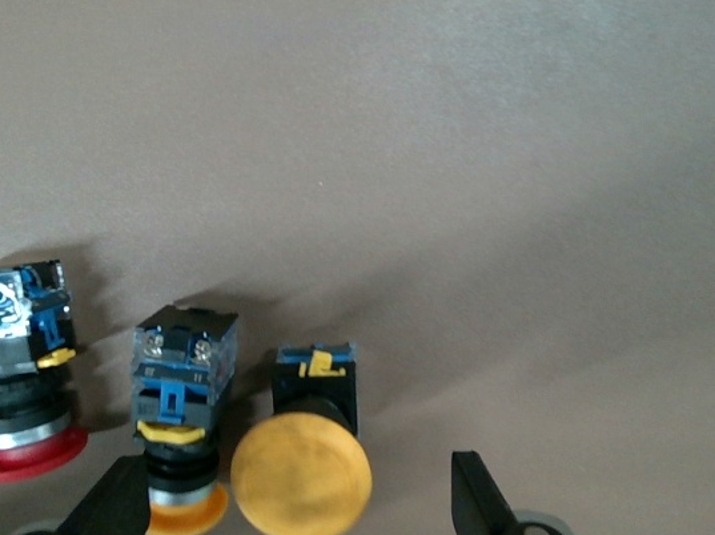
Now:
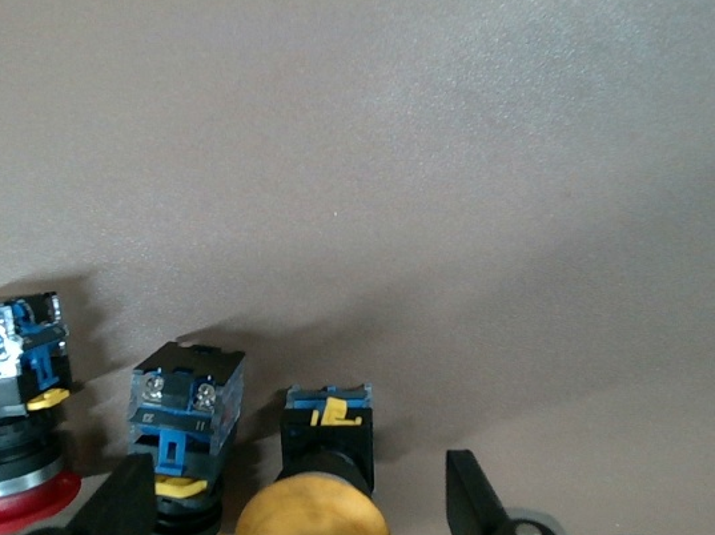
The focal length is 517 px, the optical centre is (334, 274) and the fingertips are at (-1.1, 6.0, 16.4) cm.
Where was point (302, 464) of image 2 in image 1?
[291, 406]
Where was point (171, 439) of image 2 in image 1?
[171, 391]
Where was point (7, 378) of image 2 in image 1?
[18, 338]
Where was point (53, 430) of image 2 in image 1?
[61, 389]
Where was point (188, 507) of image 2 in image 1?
[188, 453]
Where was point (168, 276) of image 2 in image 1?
[165, 243]
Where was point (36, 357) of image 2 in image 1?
[43, 319]
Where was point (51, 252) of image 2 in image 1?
[53, 222]
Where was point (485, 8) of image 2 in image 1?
out of view
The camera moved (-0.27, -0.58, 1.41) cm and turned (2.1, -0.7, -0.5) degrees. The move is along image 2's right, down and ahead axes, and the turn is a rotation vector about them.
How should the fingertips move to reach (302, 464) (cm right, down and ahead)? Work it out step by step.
In image 1: (291, 406)
Lens distortion: small
Without the rotation = (291, 406) rotated by (-2.1, 0.7, 0.5) degrees = (296, 426)
Shift in y = 426 - 464 = -38 px
Pixels from centre = 426 - 274 = 152 px
Depth = (focal length · move down - pixels from centre · move ahead) / shift = (517 · (-0.58) - 152 · 1.41) / (-38) = (-299.86 - 214.32) / (-38) = -514.18 / (-38) = 13.5 cm
Right of the camera = (x - centre x) · depth / focal length = (302 - 334) · 13.5 / 517 = -0.8 cm
Down from the camera = (y - centre y) · depth / focal length = (464 - 274) · 13.5 / 517 = 5.0 cm
Offset = (right, down, depth) - fingertips = (-0.8, 5.0, 13.5) - (-1.1, 6.0, 16.4) = (0.3, -1.0, -2.9) cm
Would closing now pinch that exact spot? maybe
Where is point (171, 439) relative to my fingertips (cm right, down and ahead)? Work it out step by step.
In image 1: (171, 391)
Lens distortion: small
Without the rotation = (171, 391) rotated by (-2.1, 0.7, 0.5) degrees = (175, 409)
Shift in y = 409 - 439 = -30 px
Pixels from centre = 409 - 274 = 135 px
Depth = (focal length · move down - pixels from centre · move ahead) / shift = (517 · (-0.58) - 135 · 1.41) / (-30) = (-299.86 - 190.35) / (-30) = -490.21 / (-30) = 16.3 cm
Right of the camera = (x - centre x) · depth / focal length = (171 - 334) · 16.3 / 517 = -5.1 cm
Down from the camera = (y - centre y) · depth / focal length = (439 - 274) · 16.3 / 517 = 5.2 cm
Offset = (right, down, depth) - fingertips = (-5.1, 5.2, 16.3) - (-1.1, 6.0, 16.4) = (-4.0, -0.8, -0.1) cm
Would closing now pinch that exact spot? maybe
